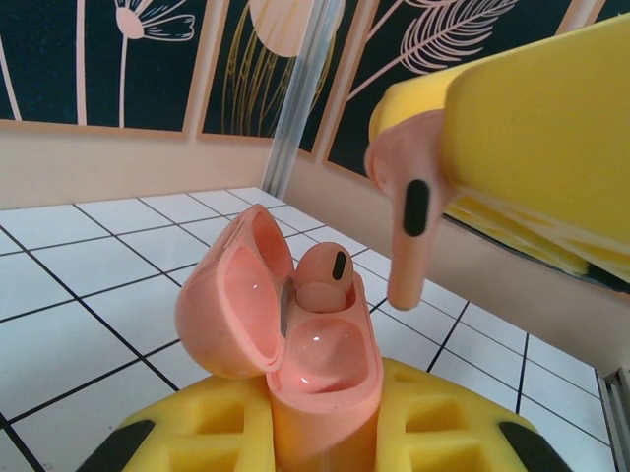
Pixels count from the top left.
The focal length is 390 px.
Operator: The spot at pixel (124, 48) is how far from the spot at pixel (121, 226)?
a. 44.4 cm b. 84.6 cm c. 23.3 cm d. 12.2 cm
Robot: c.
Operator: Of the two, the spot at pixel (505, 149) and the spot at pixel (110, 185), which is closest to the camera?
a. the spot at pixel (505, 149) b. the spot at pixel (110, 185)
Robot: a.
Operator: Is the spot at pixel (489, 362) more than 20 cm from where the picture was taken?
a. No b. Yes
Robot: b.
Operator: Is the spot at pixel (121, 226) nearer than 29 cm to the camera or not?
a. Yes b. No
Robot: b.
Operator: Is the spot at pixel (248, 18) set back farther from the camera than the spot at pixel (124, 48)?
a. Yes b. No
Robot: a.
